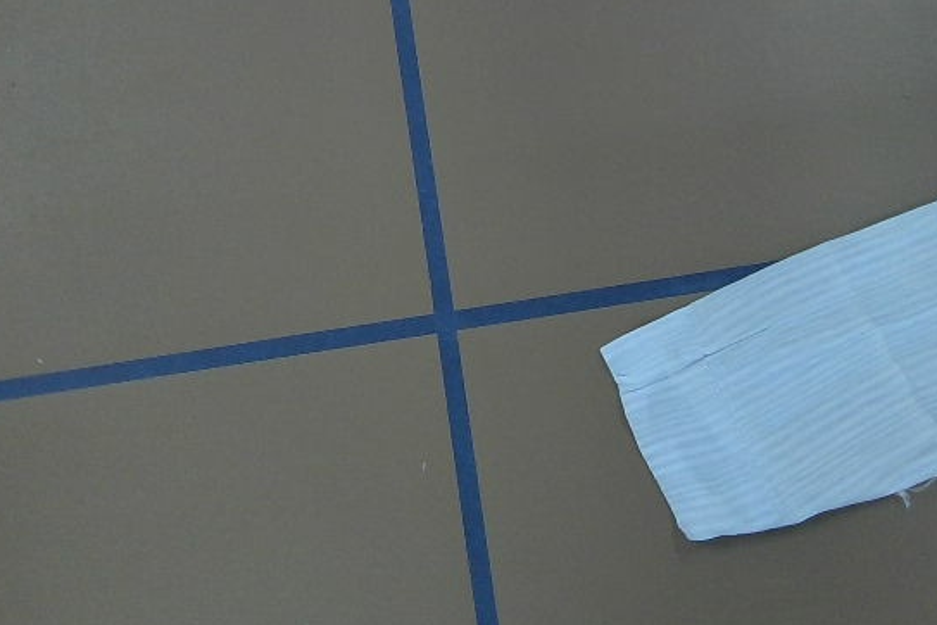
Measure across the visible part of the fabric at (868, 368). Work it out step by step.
Real size ~ 12.2 cm
Edge pixels: (823, 244), (911, 486)
Apparent size = sqrt((911 - 823)**2 + (486 - 244)**2) = 258 px
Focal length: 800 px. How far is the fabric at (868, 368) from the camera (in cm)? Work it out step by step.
Depth = focal length * real size / apparent size = 800 * 12.2 / 258 = 37.8 cm
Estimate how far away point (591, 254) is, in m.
0.40
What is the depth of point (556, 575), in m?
0.38
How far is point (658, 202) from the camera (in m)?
0.41
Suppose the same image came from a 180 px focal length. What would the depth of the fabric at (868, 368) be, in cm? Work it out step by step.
Depth = focal length * real size / apparent size = 180 * 12.2 / 258 = 8.5 cm
